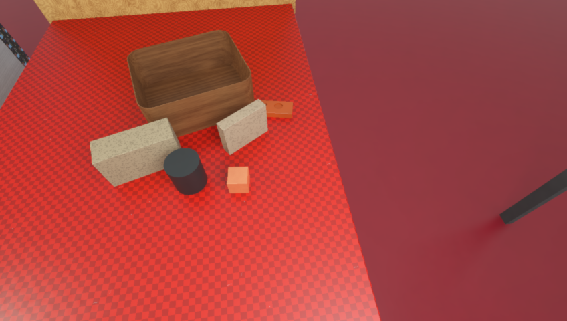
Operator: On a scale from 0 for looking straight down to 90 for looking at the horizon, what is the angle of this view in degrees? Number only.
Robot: 35
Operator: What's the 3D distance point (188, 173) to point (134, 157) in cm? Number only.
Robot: 9.9
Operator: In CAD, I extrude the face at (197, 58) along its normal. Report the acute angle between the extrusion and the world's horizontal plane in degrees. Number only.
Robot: 0
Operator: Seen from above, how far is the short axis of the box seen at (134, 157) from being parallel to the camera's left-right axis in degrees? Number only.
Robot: 65
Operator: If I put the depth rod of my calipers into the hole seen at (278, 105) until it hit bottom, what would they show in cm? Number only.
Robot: 0.4
